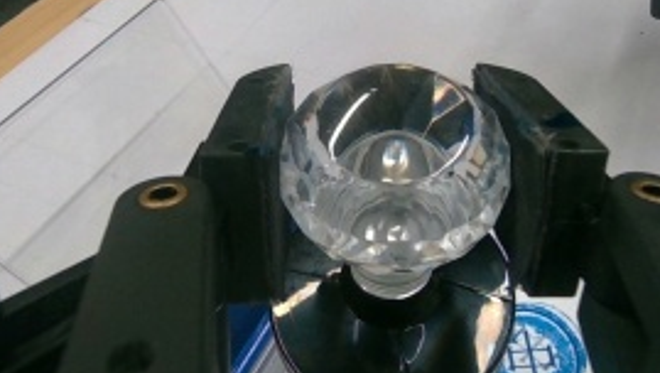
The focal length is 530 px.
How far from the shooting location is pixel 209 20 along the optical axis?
40.7 cm

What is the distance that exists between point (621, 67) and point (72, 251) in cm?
33.5

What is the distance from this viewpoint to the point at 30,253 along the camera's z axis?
29.4 cm

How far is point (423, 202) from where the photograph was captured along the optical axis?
3.22 inches

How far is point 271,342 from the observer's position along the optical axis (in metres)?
0.23

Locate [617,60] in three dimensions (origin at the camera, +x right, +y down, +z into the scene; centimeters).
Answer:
(18.1, -7.9, 32.0)

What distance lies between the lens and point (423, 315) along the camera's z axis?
0.10 metres

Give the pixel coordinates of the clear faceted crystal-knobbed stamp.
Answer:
(393, 173)

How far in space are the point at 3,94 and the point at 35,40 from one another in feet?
0.30

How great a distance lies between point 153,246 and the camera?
2.67 inches

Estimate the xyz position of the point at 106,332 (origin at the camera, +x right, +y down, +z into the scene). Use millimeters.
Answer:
(-22, 15, 56)

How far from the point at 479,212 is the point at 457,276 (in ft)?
0.10

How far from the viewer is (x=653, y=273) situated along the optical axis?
61mm

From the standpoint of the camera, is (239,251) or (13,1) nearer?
(239,251)

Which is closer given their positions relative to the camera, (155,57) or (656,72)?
(155,57)

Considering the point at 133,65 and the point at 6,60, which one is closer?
the point at 133,65

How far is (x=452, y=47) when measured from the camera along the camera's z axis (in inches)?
13.72

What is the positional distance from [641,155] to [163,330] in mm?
286
